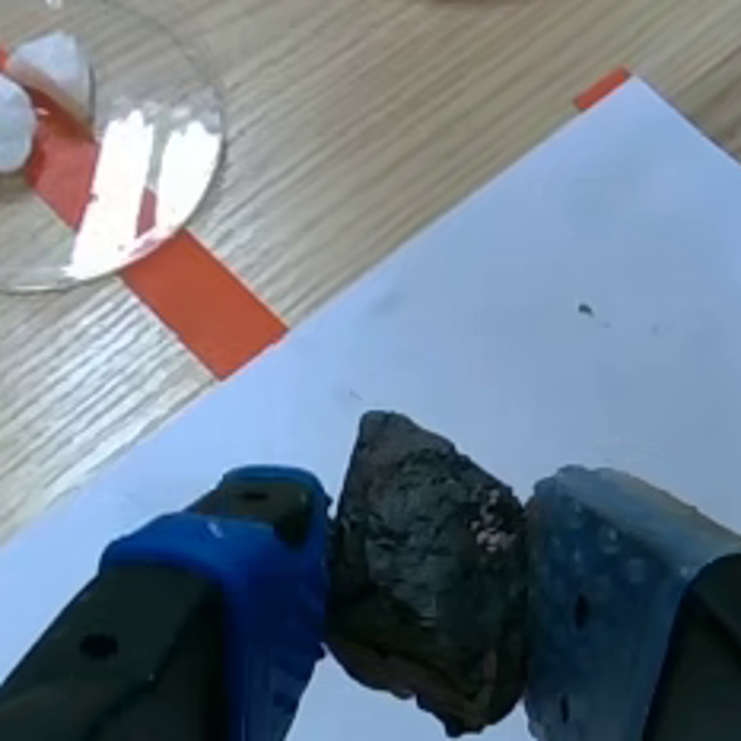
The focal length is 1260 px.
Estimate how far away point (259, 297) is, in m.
0.279
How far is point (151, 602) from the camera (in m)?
0.114
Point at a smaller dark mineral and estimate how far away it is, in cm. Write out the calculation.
Position in the image: (424, 535)
Edge pixels: (332, 572), (526, 572)
Span in pixels = 526 - 332 = 194 px
True span ≈ 2.3 cm
Depth = focal length * true span / span in pixels = 1260 * 2.3 / 194 = 14.9 cm
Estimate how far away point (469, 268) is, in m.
0.284
